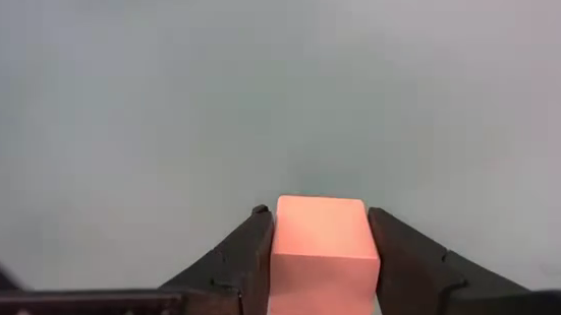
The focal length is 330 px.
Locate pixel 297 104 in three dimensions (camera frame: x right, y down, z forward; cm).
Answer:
(0.6, -1.9, 11.8)

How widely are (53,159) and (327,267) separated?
0.371 feet

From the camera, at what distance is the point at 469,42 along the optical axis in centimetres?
10.8

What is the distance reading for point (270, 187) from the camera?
131mm

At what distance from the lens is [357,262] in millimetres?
84

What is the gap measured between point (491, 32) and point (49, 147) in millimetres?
164

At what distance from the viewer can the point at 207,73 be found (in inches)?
4.55

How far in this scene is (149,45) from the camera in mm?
113

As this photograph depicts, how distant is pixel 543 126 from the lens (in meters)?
0.117

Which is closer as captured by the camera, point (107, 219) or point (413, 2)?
point (413, 2)

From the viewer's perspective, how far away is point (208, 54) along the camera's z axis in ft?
0.372

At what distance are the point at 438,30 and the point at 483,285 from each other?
83 mm

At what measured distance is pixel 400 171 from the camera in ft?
0.413

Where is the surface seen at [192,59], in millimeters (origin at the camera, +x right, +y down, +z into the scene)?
(-30, -34, 114)

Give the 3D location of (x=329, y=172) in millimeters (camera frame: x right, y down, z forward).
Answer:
(19, 6, 127)

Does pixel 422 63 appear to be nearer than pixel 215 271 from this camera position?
No

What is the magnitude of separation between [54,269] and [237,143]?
0.104 metres

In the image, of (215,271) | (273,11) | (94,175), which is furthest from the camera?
(94,175)

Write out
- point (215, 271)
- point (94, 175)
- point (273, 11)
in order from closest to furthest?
point (215, 271)
point (273, 11)
point (94, 175)

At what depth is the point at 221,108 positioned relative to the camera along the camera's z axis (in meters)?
0.120

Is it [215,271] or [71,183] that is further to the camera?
[71,183]

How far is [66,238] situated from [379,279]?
129mm

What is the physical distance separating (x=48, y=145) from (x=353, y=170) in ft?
0.384
